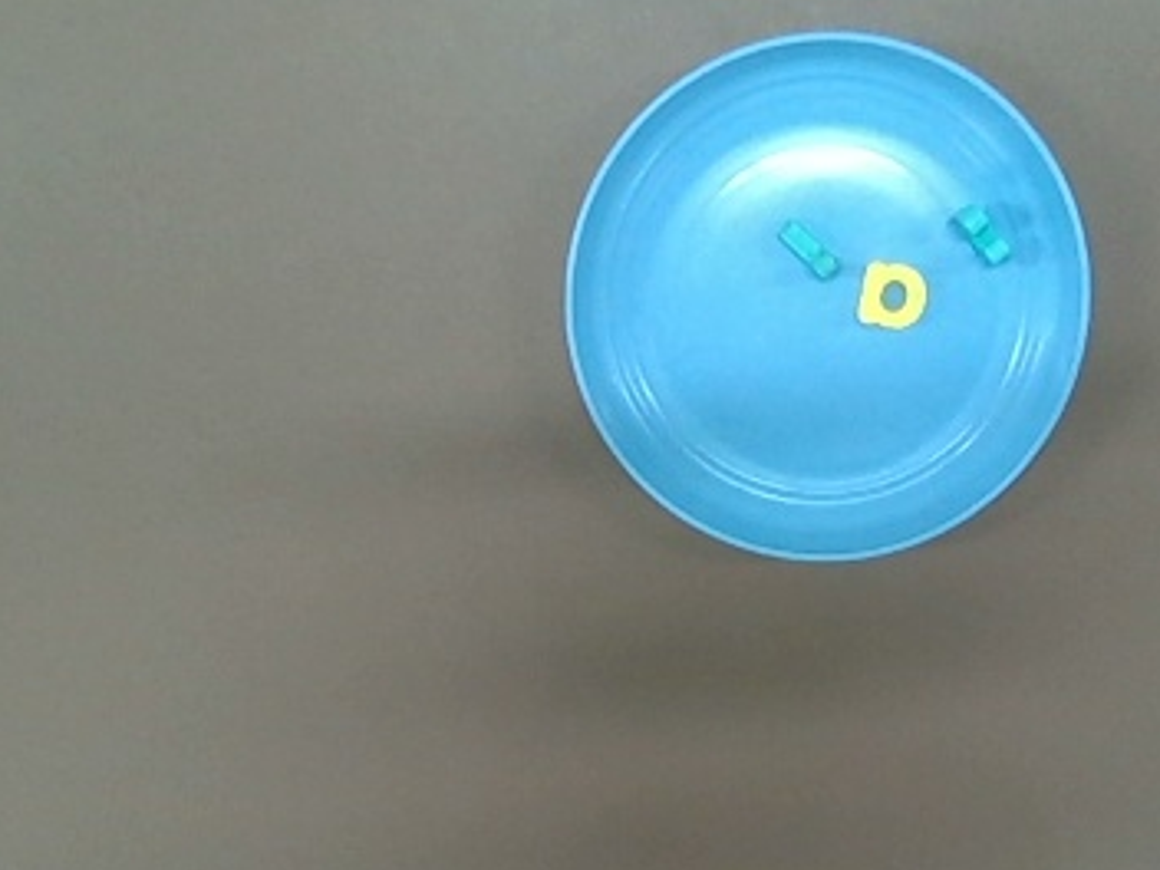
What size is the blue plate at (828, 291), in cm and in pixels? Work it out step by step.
True span: about 19.6 cm
Edges: (828, 34), (828, 558)
Span in pixels = 558 - 34 = 524 px
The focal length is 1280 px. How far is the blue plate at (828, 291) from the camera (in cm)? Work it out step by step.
Depth = focal length * true span / span in pixels = 1280 * 19.6 / 524 = 47.9 cm
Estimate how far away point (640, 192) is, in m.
0.483
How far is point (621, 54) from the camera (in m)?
0.478
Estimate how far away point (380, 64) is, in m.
0.482
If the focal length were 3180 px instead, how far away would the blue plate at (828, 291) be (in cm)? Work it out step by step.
Depth = focal length * true span / span in pixels = 3180 * 19.6 / 524 = 118.9 cm
